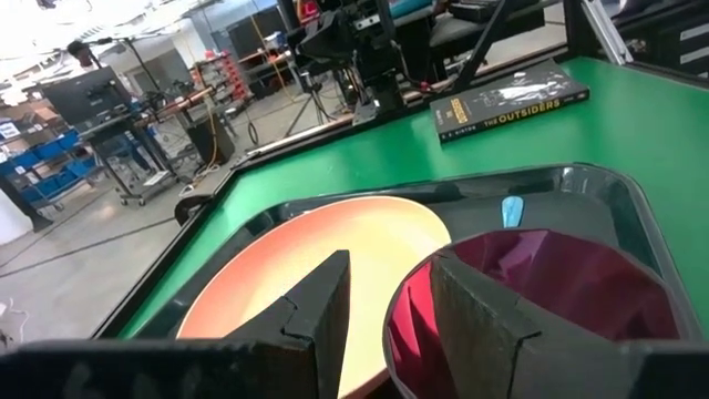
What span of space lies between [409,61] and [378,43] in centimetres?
64.5

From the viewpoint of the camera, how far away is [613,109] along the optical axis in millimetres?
475

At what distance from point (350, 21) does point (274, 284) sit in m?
0.393

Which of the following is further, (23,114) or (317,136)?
(23,114)

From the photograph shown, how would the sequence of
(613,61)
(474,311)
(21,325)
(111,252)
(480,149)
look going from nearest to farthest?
(474,311)
(480,149)
(613,61)
(21,325)
(111,252)

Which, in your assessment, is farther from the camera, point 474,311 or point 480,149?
point 480,149

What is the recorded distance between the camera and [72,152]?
5.257 metres

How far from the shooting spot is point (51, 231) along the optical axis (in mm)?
5313

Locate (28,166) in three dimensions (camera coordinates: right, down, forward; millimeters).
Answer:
(-4677, -521, 5032)

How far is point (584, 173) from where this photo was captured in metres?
0.337

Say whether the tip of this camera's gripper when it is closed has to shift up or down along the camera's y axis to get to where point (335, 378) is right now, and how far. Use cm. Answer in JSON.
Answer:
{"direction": "down", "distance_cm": 2.0}

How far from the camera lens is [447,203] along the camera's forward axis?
413 millimetres

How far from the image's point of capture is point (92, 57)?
4726 mm

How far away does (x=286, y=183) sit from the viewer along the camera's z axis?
686mm

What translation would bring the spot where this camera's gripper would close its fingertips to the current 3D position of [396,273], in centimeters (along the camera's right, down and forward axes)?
(2.4, 4.4, 21.4)

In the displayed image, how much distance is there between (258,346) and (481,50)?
0.817 metres

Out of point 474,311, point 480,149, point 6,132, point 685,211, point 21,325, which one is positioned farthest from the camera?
point 6,132

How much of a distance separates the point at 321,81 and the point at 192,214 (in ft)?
2.870

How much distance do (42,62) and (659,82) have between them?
6.447 meters

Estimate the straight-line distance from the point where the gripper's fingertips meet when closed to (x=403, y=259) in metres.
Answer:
0.229

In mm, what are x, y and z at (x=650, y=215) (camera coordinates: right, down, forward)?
(213, 9, 258)

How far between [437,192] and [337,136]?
425 millimetres

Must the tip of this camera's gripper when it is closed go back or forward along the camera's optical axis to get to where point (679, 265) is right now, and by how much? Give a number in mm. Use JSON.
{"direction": "forward", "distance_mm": 140}

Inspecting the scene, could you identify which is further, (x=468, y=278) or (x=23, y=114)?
(x=23, y=114)

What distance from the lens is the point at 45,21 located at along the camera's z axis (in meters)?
4.618

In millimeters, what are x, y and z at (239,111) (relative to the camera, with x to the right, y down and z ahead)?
(-1909, -1491, 5787)

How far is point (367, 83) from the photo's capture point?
714 mm
